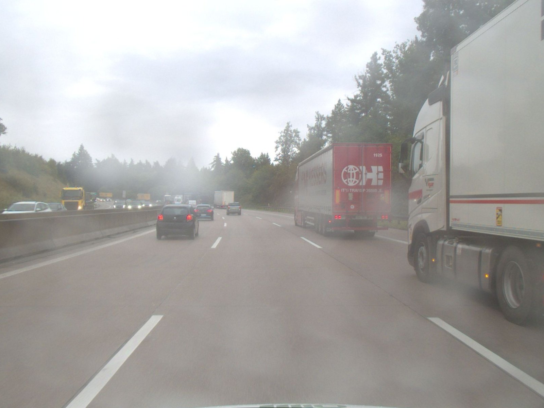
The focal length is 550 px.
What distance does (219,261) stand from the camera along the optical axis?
14879 mm

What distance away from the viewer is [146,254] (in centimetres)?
1691

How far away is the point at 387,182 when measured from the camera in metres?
22.5

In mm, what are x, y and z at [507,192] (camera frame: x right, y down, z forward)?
(3167, -152, 7375)

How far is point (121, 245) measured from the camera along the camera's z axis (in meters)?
20.0

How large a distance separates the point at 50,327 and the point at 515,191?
6174mm

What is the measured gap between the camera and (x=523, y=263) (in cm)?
720

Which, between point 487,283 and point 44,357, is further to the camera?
point 487,283

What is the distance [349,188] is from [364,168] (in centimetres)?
98

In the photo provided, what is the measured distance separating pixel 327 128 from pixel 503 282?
16.8 metres

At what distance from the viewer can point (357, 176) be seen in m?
22.3

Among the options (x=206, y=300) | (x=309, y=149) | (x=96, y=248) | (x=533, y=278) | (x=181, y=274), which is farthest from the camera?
(x=309, y=149)

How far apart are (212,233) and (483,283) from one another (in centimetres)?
2233

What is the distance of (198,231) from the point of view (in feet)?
71.4

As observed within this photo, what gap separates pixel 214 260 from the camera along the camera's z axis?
1486 centimetres

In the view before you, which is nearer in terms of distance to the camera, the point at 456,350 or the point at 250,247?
the point at 456,350

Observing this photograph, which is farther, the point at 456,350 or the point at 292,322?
the point at 292,322

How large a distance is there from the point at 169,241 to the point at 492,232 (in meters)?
16.3

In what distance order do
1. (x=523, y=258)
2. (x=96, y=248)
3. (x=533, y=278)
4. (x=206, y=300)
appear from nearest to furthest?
(x=533, y=278) < (x=523, y=258) < (x=206, y=300) < (x=96, y=248)

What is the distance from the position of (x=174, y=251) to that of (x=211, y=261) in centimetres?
310

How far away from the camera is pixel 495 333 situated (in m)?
6.48

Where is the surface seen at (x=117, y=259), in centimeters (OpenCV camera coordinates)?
(-431, 147, 1536)

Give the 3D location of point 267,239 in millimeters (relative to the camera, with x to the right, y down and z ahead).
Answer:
(-171, 1365, 22345)
